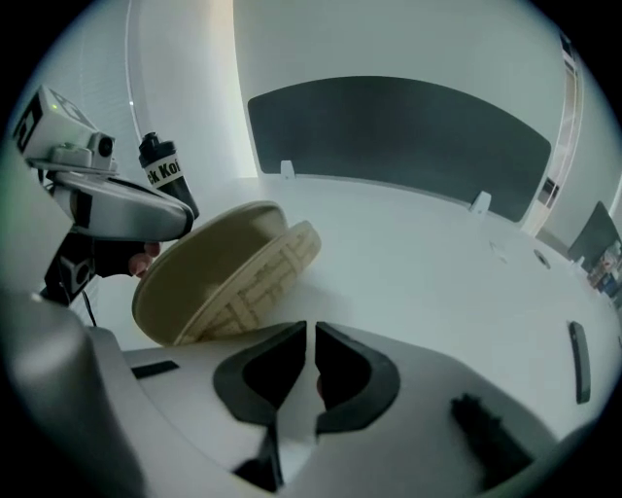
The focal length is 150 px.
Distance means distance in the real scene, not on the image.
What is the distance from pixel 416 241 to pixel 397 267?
6.9 centimetres

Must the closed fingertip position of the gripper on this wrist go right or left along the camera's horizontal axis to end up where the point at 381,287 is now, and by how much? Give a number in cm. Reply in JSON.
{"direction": "right", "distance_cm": 8.1}

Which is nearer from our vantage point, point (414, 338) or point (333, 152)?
point (414, 338)

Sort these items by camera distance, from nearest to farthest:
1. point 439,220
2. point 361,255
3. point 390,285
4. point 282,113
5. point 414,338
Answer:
point 414,338 → point 390,285 → point 361,255 → point 439,220 → point 282,113

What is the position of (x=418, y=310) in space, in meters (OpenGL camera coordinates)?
(0.105, -0.062, -0.118)

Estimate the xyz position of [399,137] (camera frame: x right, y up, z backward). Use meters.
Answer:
(0.190, 0.235, -0.240)

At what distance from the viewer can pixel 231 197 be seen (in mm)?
365

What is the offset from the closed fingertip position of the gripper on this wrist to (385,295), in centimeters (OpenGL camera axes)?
(8.3, 0.5, -2.9)

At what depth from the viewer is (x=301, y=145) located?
343 mm

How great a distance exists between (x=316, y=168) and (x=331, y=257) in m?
0.300

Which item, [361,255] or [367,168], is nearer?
[361,255]

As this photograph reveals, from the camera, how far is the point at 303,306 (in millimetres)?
135

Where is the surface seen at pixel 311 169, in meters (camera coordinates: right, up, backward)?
(0.002, 0.218, -0.382)

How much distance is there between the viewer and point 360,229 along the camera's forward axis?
0.715ft

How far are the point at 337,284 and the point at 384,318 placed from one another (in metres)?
0.057

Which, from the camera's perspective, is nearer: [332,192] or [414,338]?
[414,338]

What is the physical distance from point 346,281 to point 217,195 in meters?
0.469

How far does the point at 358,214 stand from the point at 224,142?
64.7 cm

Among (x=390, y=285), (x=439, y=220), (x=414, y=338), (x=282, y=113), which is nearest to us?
(x=414, y=338)

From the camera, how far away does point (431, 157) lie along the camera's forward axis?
0.234 m

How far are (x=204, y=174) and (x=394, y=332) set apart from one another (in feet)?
2.377

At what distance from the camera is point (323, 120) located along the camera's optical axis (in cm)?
28.0

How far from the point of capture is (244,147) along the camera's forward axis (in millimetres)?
585

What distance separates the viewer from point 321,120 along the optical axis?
281mm

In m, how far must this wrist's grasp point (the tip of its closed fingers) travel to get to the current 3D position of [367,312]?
0.063

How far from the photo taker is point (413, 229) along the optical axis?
0.686 ft

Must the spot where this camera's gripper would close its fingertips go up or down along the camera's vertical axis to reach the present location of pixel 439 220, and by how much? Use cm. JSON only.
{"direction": "up", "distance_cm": 10.5}
